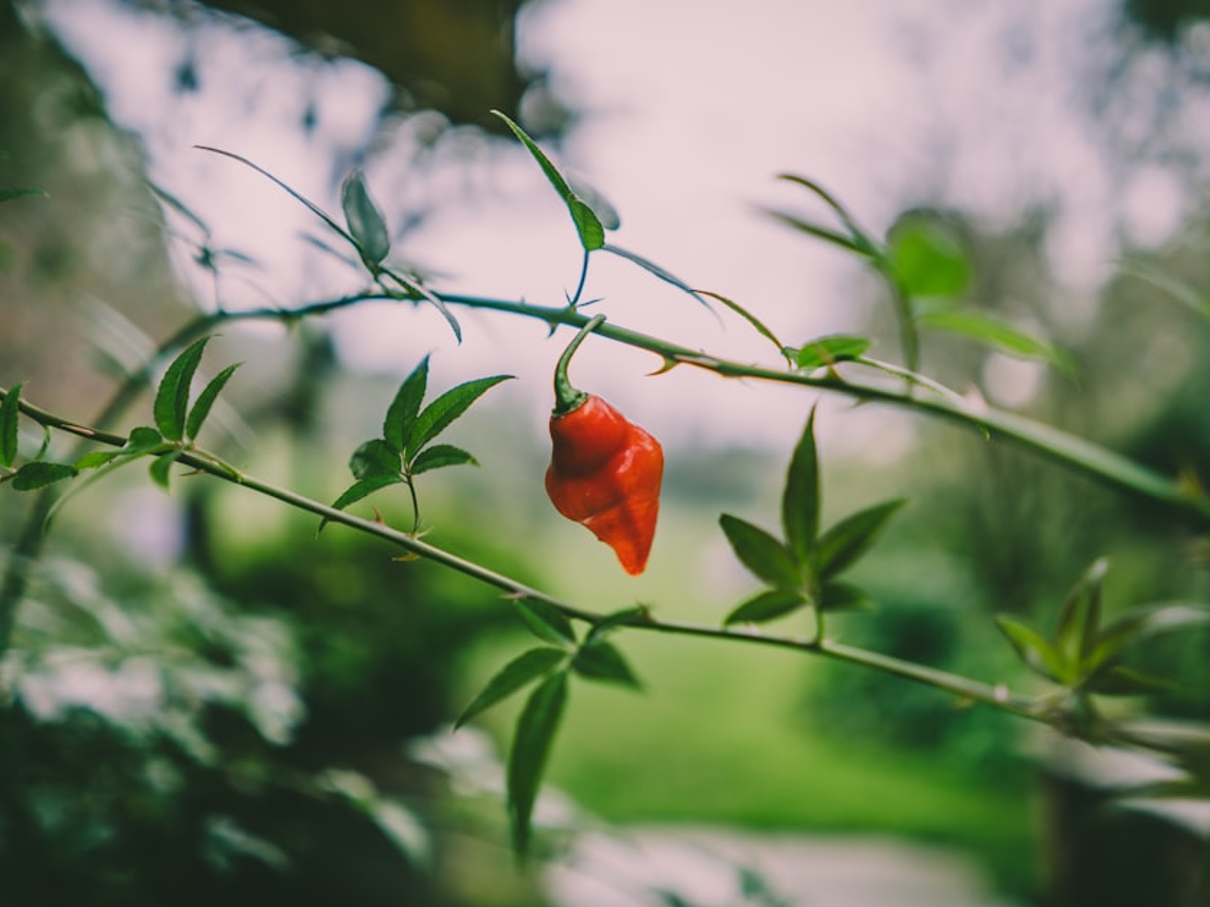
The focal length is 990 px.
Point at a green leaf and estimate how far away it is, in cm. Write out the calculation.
Location: (532, 754)
Endpoints: (515, 854), (551, 674)
Size in pixels = sqrt((551 - 515)**2 + (854 - 674)**2) = 184 px
Physical size ~ 3.7 cm
Distance = focal length * physical size / size in pixels = 990 * 3.7 / 184 = 19.9 cm
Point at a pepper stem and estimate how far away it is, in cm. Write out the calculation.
Location: (563, 371)
Endpoints: (558, 416), (600, 313)
Size in pixels = sqrt((600 - 558)**2 + (416 - 313)**2) = 111 px
Physical size ~ 2.2 cm
Distance = focal length * physical size / size in pixels = 990 * 2.2 / 111 = 19.6 cm
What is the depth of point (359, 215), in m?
0.182
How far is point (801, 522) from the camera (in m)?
0.207
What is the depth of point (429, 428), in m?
0.186
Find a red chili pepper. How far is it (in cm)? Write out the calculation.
Location: (603, 466)
Endpoints: (566, 348), (638, 573)
Size in pixels = sqrt((638 - 566)**2 + (573 - 348)**2) = 236 px
Physical size ~ 4.9 cm
Distance = focal length * physical size / size in pixels = 990 * 4.9 / 236 = 20.6 cm
